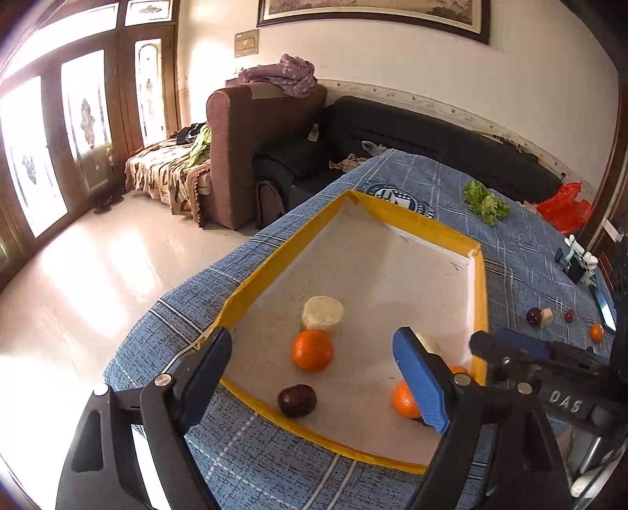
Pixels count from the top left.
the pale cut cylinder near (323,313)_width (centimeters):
3.6
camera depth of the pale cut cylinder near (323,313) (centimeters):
20.6
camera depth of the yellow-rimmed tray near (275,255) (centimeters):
24.0
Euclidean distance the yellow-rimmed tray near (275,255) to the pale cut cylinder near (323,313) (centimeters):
7.7
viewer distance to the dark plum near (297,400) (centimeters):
15.6
